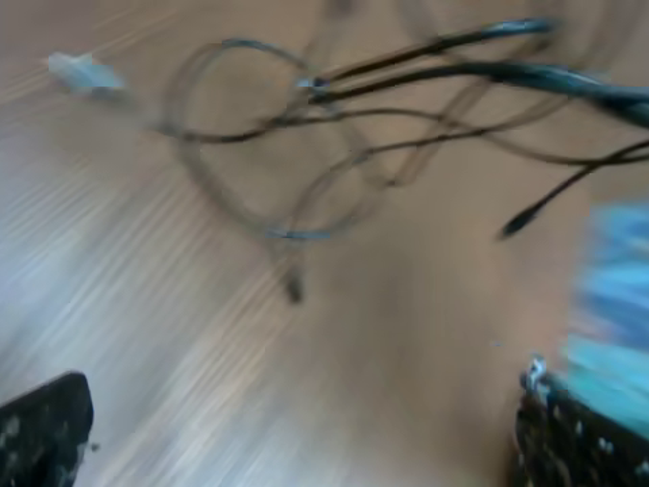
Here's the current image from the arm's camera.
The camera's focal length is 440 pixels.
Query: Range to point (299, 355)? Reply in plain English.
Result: It's about 38 centimeters away.
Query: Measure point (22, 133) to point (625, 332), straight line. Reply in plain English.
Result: Estimated: 121 centimeters.
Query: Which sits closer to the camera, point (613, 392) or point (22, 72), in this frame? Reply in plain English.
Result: It's point (22, 72).
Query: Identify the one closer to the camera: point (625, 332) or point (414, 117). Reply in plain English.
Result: Point (414, 117), I think.
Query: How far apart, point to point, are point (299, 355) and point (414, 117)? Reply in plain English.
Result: 34 centimeters
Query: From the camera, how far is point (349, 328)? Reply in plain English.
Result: About 42 centimeters from the camera.
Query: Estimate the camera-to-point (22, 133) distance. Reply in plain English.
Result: Its depth is about 29 centimeters.
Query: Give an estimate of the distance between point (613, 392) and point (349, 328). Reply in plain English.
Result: They're about 115 centimeters apart.
